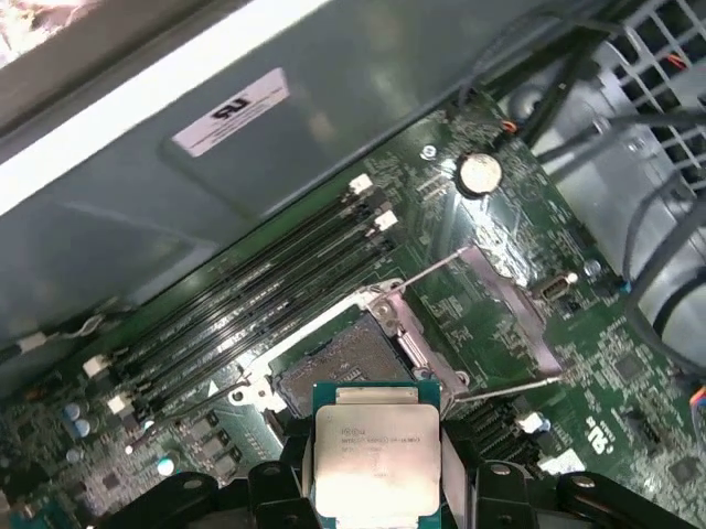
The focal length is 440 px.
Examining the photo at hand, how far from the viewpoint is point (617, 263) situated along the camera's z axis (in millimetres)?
235

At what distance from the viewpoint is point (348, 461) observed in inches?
5.63

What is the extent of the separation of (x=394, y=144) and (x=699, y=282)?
177 millimetres

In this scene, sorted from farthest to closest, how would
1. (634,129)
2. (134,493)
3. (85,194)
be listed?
(634,129) → (134,493) → (85,194)

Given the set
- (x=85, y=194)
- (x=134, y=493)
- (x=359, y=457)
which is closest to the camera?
(x=85, y=194)

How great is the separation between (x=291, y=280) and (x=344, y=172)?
0.061 metres

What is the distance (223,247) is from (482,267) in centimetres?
13.0

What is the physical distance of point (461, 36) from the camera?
0.159 metres

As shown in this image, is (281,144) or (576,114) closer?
(281,144)

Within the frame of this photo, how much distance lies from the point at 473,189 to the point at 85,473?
0.238 meters

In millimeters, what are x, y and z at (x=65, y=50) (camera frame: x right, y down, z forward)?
(-46, -35, 68)

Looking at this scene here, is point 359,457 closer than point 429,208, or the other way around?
point 359,457

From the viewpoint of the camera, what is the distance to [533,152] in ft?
0.780

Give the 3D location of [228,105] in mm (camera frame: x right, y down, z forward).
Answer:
(-30, -39, 104)

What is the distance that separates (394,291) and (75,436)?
174 millimetres

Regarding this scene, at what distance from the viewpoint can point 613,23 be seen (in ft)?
0.691

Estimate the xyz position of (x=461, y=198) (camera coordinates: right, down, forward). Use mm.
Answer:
(55, -36, 221)

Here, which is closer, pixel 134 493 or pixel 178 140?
pixel 178 140

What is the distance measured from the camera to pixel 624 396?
0.220 m

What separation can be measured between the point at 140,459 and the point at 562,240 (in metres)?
0.238

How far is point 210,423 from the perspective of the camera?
209 millimetres

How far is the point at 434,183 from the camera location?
221 millimetres

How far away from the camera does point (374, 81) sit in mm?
147
